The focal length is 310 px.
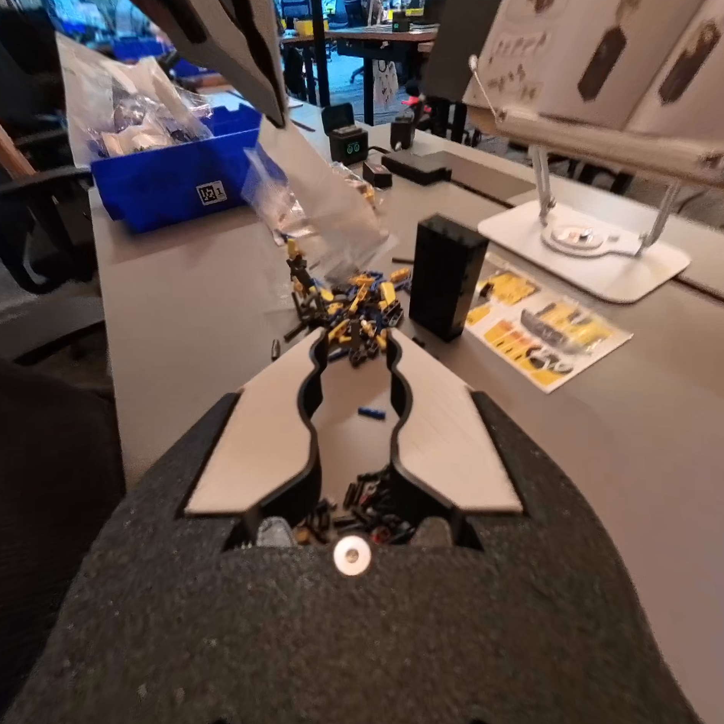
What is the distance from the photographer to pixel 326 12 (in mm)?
4457

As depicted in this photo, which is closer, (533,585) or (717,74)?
(533,585)

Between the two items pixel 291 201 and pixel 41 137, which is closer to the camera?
pixel 291 201

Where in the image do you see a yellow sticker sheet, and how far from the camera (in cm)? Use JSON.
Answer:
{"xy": [547, 332], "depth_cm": 31.8}

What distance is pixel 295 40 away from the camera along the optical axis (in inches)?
127.27

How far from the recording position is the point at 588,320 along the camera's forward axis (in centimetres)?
32.7

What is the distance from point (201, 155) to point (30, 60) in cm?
412.4

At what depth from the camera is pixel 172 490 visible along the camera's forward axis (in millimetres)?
67

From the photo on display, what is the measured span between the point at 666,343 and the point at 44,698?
1.423 ft

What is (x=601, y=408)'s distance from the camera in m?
0.26

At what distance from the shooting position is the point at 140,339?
32.9 centimetres

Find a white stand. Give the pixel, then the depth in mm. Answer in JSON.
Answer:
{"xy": [582, 249], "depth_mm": 400}

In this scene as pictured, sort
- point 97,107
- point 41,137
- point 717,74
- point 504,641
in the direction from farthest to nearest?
point 41,137 → point 97,107 → point 717,74 → point 504,641

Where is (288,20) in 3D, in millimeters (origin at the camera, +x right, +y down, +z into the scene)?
(-902, -4201, 3769)

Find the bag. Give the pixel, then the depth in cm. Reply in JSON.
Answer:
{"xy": [312, 201], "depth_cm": 26.0}

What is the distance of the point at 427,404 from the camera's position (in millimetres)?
90

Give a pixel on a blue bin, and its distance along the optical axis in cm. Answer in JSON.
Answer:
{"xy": [174, 181], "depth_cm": 45.9}

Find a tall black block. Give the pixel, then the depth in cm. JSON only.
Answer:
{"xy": [447, 277], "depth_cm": 26.6}

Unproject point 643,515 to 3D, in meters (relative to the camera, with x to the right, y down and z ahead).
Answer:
(0.188, 0.102, 0.206)

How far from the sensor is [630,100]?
0.26m

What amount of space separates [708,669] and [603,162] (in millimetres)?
373

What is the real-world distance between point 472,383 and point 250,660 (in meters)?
0.27
